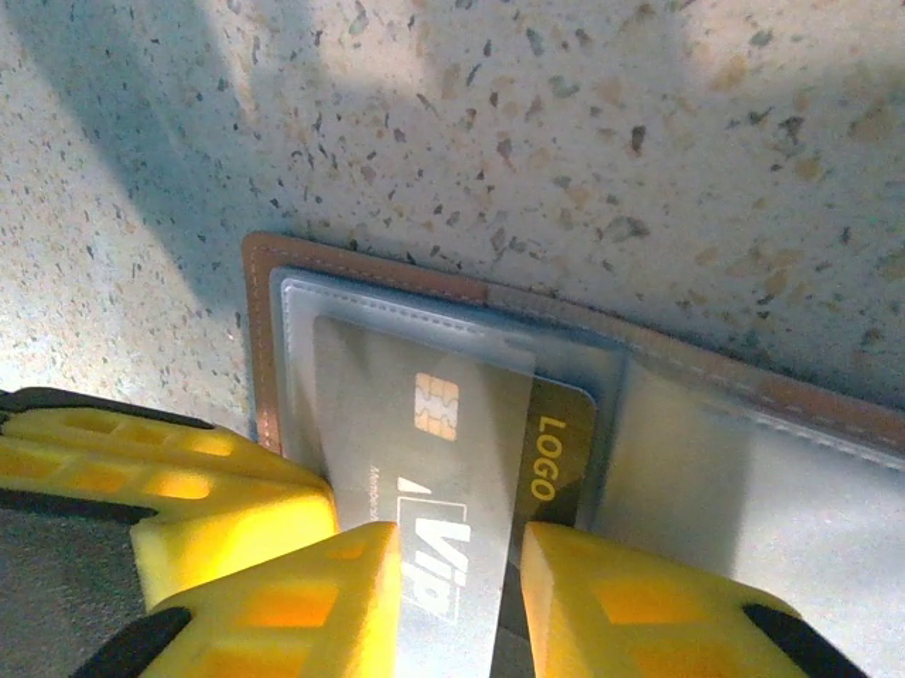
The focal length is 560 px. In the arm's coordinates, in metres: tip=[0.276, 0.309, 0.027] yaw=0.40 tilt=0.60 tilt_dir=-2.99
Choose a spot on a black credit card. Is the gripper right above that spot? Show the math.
Black credit card: at (439, 438)
Where the gripper would land: (481, 531)
Gap right in the image ≈ -0.009 m
Gap up in the image ≈ 0.016 m
Image right, in the arm's axes = (cos(yaw), sin(yaw)) = (cos(0.40), sin(0.40)) = (0.921, 0.389)
Image up, in the arm's axes = (-sin(yaw), cos(yaw)) = (-0.389, 0.921)
Move = gap right × image right + gap up × image up = -0.009 × (0.921, 0.389) + 0.016 × (-0.389, 0.921) = (-0.015, 0.011) m
New position = tip + move = (0.276, 0.309) + (-0.015, 0.011) = (0.261, 0.320) m
Length of the move = √((-0.015)² + 0.011²) = 0.019 m
Lined up (within 0.02 m)? 0.019 < 0.02, so yes
